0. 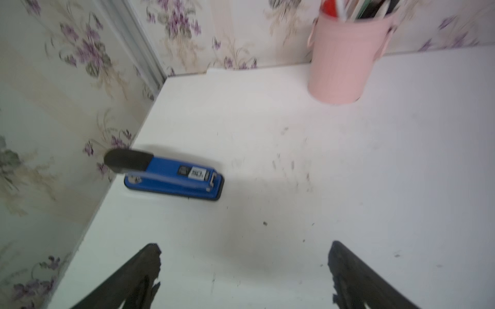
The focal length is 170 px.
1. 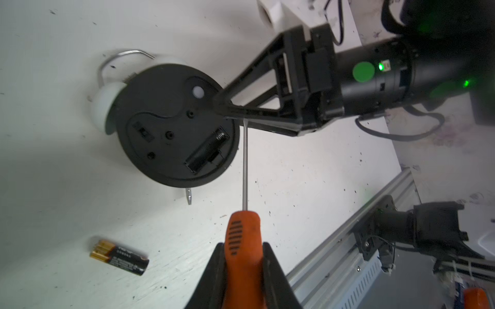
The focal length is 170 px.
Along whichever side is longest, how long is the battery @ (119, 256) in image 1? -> In the real world, the longest dimension of the battery @ (119, 256) in image 1 is about 50mm.
